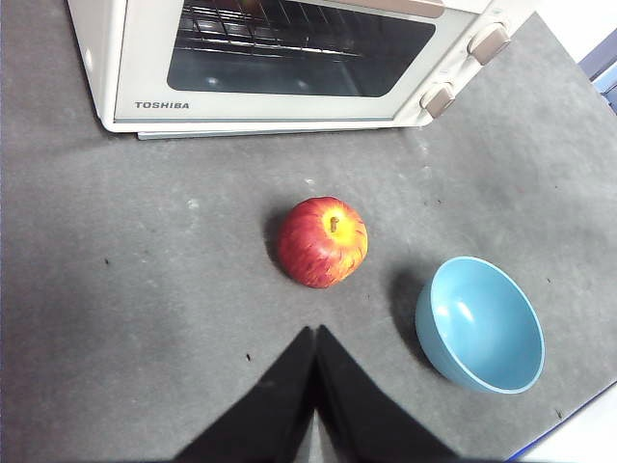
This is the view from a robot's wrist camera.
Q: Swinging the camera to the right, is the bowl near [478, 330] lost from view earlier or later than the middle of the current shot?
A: later
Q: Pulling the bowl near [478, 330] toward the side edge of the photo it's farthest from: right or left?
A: left
